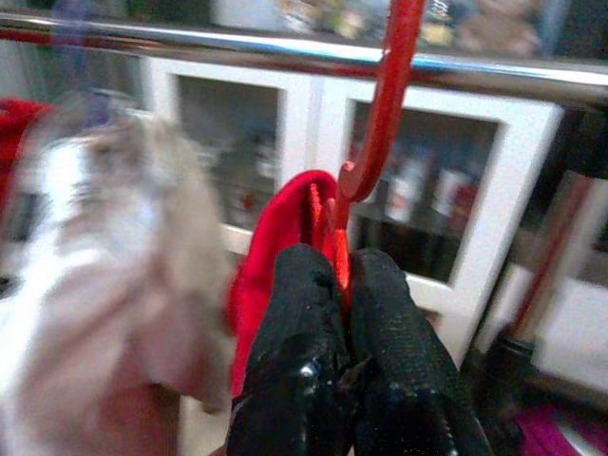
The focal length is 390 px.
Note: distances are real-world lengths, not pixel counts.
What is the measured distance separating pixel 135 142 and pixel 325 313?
0.721 feet

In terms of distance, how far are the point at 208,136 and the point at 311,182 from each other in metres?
0.770

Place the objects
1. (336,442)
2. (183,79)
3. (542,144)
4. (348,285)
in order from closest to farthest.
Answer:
(336,442) < (348,285) < (542,144) < (183,79)

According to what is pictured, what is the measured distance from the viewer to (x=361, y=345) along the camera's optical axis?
0.210ft

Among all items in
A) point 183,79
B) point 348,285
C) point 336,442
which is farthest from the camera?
point 183,79

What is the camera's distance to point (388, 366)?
58 millimetres

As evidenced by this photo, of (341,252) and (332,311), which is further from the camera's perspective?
(341,252)

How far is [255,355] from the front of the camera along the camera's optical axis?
0.064 meters

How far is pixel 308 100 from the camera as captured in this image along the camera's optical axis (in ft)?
2.293

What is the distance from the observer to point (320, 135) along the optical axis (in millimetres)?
716

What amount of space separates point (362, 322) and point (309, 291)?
11 mm

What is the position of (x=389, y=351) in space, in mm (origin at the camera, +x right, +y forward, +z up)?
(13, 60, -20)

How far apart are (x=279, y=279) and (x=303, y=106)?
2.204 feet

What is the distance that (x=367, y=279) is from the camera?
7.7cm

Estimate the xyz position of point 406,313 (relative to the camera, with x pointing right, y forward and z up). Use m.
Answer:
(0.018, 0.067, -0.016)

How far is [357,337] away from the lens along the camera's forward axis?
6.6 cm

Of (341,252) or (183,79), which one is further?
(183,79)

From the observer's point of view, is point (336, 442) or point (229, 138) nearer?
point (336, 442)

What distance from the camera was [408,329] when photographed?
64mm

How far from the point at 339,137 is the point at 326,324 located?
0.665m

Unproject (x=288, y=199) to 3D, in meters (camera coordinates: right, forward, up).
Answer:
(-0.007, 0.161, 0.010)

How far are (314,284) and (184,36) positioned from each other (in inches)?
6.98

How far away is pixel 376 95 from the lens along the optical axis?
0.223 feet
